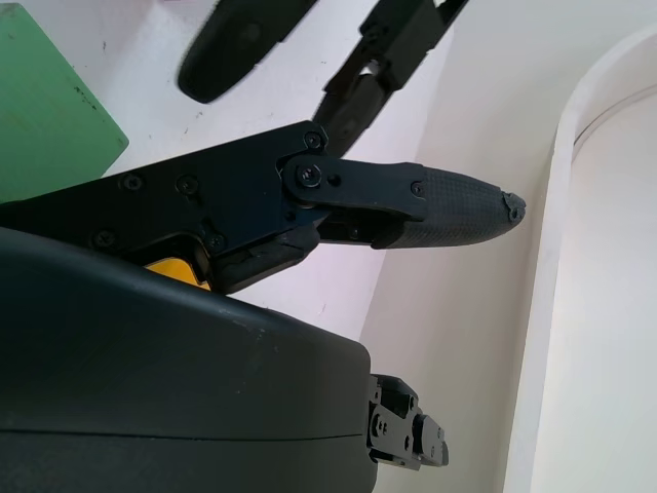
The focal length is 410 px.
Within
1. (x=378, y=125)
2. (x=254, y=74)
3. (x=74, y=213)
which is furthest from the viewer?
(x=378, y=125)

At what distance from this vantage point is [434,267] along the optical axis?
70.9 centimetres

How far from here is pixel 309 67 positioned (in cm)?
36.3

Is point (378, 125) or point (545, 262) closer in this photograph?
point (378, 125)

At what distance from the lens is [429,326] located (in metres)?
0.679

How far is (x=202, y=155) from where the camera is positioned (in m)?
0.083

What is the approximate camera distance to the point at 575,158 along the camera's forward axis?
0.774m

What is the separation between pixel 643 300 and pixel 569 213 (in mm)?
190

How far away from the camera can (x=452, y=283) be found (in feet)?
2.282

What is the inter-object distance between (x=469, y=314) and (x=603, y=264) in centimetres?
26.5

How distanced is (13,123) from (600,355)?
2.609ft

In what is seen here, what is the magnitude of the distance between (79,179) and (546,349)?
0.681 m

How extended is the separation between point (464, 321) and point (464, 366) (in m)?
0.071

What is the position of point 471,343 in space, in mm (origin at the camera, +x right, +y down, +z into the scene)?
(221, 157, 661)

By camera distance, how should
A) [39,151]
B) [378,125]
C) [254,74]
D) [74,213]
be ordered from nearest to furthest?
[74,213]
[39,151]
[254,74]
[378,125]

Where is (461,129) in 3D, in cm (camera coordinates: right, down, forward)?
(25.1, -23.8, 81.3)

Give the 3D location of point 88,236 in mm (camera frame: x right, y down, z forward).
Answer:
(-44, -2, 72)

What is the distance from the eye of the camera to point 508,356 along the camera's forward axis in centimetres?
64.6

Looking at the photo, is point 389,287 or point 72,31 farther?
point 389,287

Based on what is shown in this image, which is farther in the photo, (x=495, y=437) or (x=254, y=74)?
(x=495, y=437)

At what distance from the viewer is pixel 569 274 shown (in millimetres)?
716

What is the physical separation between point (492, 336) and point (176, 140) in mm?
586

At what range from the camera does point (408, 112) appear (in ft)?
2.263
